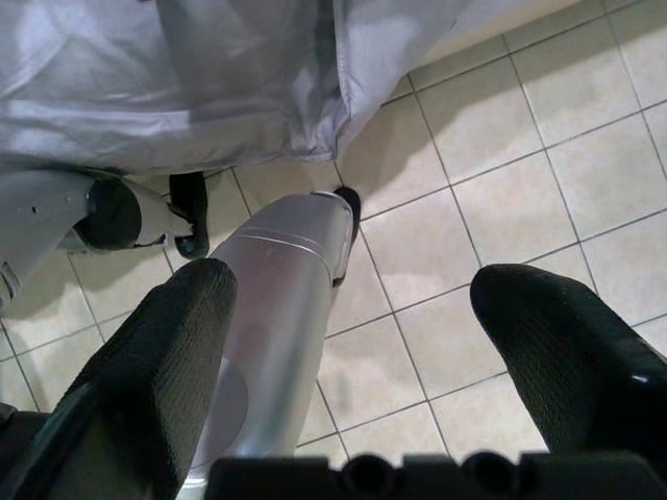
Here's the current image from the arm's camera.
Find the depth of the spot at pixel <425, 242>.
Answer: 729 millimeters
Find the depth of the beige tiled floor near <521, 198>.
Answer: 720 millimeters
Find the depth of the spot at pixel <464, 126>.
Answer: 713 millimeters
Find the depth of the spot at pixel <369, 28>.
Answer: 363 millimeters
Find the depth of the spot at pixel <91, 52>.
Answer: 355 millimeters
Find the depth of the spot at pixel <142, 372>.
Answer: 61 millimeters
